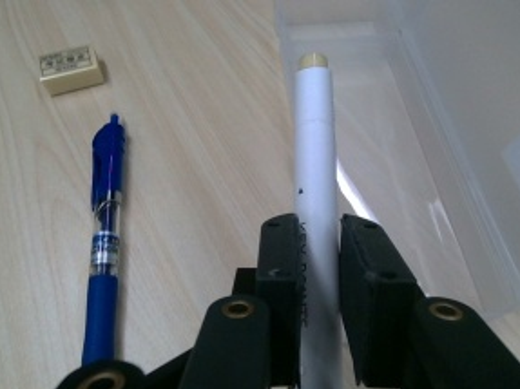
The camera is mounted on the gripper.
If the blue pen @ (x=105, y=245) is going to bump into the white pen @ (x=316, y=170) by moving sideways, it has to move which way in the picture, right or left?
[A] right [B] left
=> A
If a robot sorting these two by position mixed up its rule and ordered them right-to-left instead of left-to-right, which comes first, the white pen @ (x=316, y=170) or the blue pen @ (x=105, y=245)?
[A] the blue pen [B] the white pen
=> B
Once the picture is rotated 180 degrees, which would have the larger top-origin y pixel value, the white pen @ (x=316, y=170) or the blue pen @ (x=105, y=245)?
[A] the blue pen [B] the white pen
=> B
